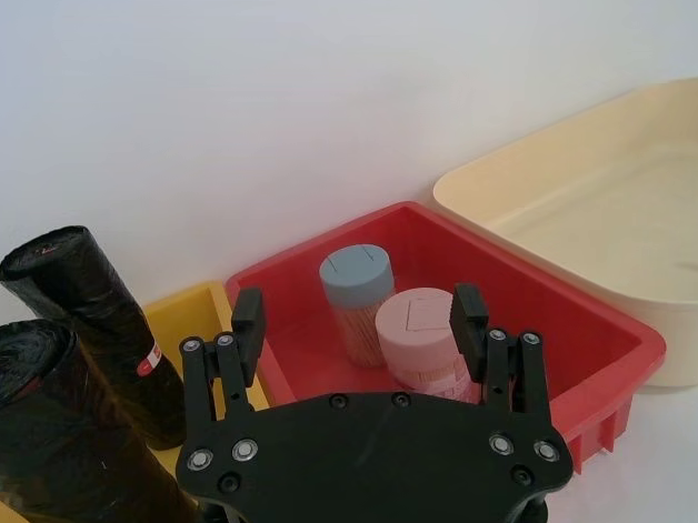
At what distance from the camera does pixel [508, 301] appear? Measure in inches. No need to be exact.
Roughly 12 inches.

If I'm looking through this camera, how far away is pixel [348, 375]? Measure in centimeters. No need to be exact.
Its depth is about 33 centimeters.

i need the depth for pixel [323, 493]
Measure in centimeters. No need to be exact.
That's 10 centimeters.

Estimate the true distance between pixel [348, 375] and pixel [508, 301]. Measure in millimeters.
They're about 130 millimeters apart.

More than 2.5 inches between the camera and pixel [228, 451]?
yes

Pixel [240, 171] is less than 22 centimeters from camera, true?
no

